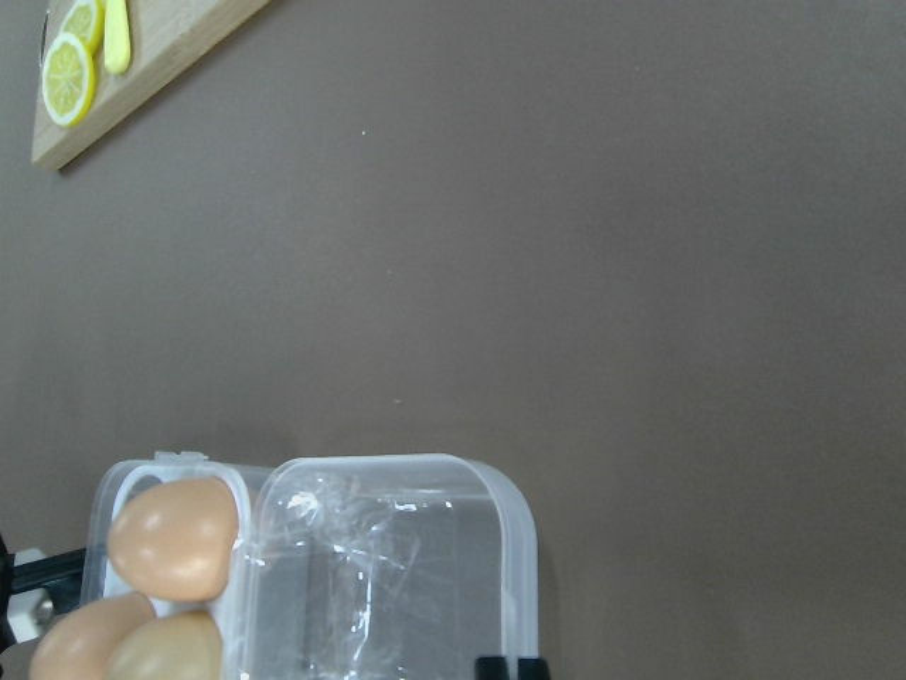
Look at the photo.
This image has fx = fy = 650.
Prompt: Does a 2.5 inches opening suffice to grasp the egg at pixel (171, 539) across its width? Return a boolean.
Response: true

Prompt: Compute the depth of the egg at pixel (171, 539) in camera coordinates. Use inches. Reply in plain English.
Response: It's about 9 inches away.

